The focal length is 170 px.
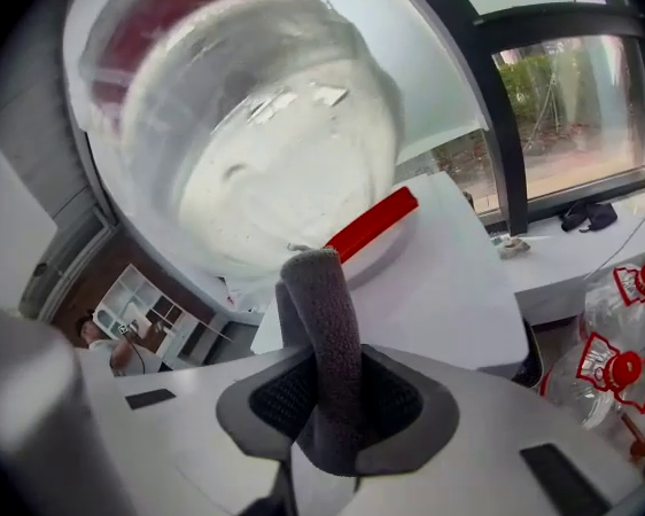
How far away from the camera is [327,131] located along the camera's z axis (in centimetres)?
8.0

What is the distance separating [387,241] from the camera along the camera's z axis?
0.157 meters

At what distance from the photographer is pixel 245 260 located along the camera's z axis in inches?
6.09

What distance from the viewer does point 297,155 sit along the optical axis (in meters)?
0.084

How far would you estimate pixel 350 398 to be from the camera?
0.268ft

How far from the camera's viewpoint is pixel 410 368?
0.067 m

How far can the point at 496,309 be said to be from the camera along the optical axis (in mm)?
71

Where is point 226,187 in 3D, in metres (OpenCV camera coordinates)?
(-0.057, -0.042, 0.094)

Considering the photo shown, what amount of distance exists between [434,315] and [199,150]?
0.561 ft

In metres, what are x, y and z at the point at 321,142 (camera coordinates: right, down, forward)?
(-0.001, -0.061, 0.083)

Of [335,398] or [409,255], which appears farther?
[409,255]

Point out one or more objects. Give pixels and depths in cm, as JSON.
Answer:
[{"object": "grey cloth", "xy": [321, 341], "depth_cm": 8.8}]

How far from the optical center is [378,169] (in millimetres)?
108

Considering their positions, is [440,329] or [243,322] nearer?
[440,329]

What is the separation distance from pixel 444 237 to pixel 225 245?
7.49 inches

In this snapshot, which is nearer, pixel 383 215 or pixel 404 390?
pixel 404 390

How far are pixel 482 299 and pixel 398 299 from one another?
0.058m

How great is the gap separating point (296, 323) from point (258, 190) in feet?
0.265
